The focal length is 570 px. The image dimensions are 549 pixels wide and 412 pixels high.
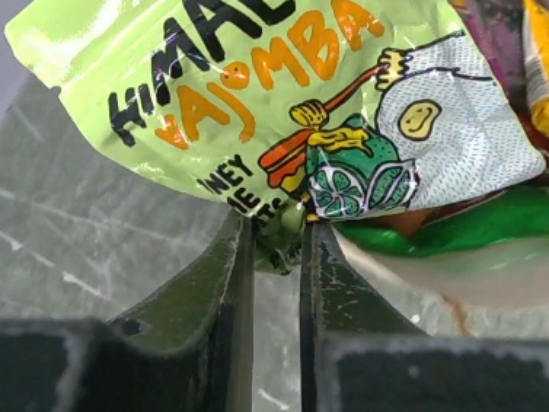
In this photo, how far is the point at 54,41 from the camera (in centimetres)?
11.9

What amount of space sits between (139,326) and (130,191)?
1.693ft

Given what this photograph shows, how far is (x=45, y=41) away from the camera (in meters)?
0.12

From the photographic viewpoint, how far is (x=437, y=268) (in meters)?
0.28

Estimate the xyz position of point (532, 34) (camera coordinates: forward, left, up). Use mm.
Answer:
(340, -162, 107)

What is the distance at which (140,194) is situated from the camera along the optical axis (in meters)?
0.57

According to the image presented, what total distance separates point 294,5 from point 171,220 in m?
0.46

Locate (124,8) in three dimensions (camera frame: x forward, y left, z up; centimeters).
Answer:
(11.7, 3.1, 4.1)

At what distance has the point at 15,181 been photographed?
0.62 m

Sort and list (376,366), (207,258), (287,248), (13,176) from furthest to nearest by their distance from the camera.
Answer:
(13,176), (287,248), (207,258), (376,366)

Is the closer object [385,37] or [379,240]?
[385,37]

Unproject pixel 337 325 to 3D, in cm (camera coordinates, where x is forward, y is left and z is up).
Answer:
(7.8, -0.8, -1.6)

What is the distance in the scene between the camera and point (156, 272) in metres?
0.56

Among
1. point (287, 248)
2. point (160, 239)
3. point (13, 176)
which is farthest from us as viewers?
point (13, 176)

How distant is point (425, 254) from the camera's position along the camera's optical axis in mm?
292

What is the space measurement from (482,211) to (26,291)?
47.3 cm

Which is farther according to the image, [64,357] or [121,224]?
[121,224]

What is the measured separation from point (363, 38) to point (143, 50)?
0.153 ft

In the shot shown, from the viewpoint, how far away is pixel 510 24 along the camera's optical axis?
1.137 ft

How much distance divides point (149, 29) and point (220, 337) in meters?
0.07

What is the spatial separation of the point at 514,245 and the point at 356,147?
187mm

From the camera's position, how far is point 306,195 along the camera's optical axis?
0.430ft
